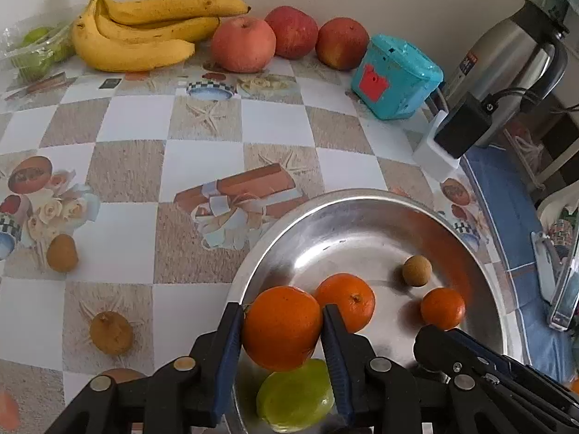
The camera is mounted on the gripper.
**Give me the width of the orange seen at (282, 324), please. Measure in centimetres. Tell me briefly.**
About 3.0cm across.

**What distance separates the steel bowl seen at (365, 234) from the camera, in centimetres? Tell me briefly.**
About 21.7cm from the camera.

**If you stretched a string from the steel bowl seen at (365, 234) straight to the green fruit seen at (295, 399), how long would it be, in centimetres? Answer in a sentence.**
It comes to 13.6cm.

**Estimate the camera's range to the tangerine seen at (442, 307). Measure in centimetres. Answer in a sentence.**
The depth is 18.2cm.

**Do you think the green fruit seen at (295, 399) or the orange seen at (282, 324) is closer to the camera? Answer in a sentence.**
The orange is the nearer one.

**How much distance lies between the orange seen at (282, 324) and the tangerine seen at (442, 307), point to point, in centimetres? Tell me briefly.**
Looks like 14.6cm.

